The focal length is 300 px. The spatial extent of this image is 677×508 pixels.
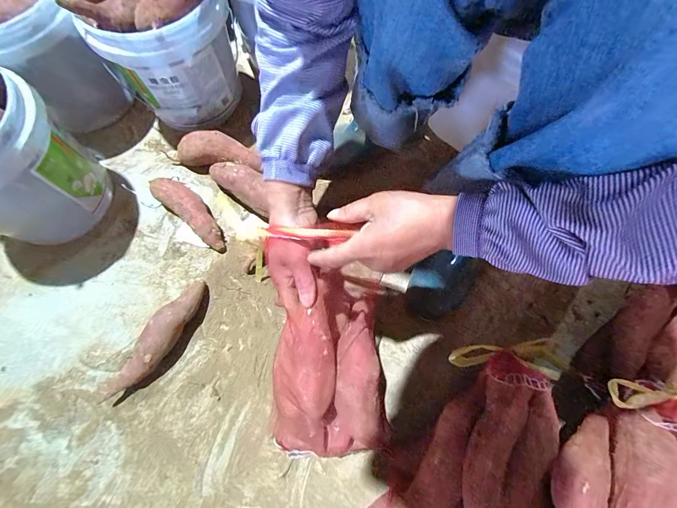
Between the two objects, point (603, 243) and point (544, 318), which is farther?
point (544, 318)

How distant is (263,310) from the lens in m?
0.472

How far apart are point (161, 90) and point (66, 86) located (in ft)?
0.599

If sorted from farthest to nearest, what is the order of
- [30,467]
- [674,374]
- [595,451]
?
[30,467] → [674,374] → [595,451]

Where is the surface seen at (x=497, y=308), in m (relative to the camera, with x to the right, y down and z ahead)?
(0.252, 0.087, 0.480)

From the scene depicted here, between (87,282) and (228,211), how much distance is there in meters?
0.249

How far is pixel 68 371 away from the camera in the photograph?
0.453 metres

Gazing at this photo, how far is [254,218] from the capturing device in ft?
1.700

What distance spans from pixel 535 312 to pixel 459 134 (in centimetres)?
32.7

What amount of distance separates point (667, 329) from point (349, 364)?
43.0cm

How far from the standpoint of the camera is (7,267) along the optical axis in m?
0.500

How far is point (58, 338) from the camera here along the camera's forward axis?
465 mm

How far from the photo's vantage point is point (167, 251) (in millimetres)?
505

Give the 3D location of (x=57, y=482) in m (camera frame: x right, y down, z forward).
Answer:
(-0.380, 0.310, 0.410)

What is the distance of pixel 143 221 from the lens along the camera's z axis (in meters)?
0.525

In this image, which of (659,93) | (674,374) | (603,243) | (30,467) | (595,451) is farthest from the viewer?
(30,467)

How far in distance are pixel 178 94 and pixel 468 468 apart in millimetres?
641

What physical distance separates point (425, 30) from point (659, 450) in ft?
1.371

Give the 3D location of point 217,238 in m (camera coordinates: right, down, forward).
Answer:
(-0.196, -0.026, 0.488)

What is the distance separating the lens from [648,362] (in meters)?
0.383

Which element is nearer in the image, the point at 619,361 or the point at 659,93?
the point at 659,93

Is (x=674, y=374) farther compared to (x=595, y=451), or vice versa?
(x=674, y=374)

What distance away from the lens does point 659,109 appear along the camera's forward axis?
15.9 centimetres
